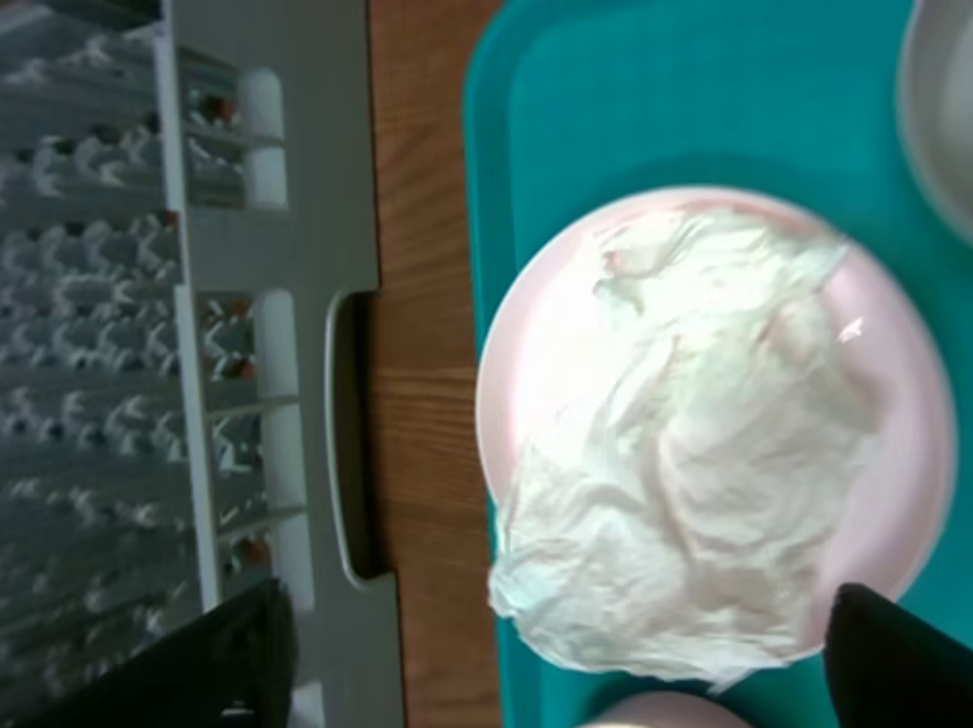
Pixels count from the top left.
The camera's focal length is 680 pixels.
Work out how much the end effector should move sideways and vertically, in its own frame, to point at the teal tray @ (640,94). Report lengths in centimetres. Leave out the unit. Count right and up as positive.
(+3.2, +6.0)
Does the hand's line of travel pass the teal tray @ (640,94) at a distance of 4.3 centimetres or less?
No.
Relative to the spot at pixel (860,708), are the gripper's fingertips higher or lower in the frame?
Higher.
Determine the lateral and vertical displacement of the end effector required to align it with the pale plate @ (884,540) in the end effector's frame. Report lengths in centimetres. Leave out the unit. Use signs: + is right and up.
(+11.6, -8.4)
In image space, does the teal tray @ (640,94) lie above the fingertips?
Yes.
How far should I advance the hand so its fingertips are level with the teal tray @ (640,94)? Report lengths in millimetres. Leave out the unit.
223
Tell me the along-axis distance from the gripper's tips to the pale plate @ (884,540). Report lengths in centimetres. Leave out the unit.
12.2
